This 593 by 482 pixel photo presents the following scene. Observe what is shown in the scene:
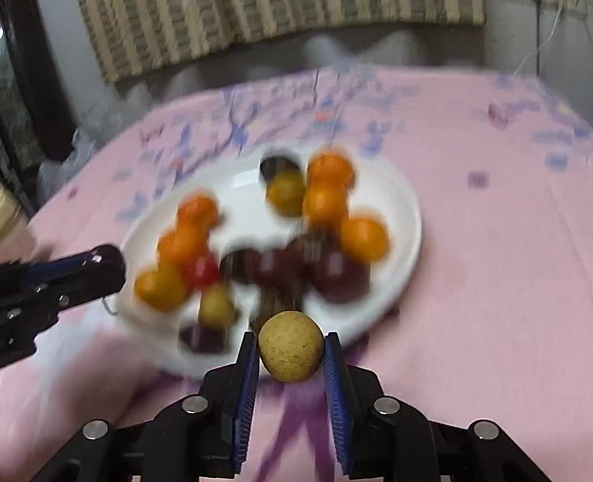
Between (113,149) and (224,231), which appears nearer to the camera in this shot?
(224,231)

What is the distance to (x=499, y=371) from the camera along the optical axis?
6.23 inches

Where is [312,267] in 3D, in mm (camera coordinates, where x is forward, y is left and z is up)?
(206, -10, -16)

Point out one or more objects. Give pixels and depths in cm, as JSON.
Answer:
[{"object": "small round yellow-brown fruit", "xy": [291, 346], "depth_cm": 11.2}]

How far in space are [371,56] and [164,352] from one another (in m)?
1.076

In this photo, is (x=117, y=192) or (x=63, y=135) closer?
(x=117, y=192)

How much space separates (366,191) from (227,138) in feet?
0.911

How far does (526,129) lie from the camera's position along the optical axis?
0.354 metres

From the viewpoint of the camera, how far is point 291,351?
0.111m

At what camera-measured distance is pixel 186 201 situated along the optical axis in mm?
295

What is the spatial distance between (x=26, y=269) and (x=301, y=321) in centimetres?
16.4

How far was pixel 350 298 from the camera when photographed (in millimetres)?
200

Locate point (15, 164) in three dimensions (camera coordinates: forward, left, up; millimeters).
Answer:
(1380, 1630, 476)

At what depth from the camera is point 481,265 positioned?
0.721 ft

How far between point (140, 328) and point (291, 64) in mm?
1066

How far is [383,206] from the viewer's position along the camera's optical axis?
0.894 feet

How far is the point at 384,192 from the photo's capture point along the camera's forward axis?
0.277 m

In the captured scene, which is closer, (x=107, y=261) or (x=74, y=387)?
(x=107, y=261)
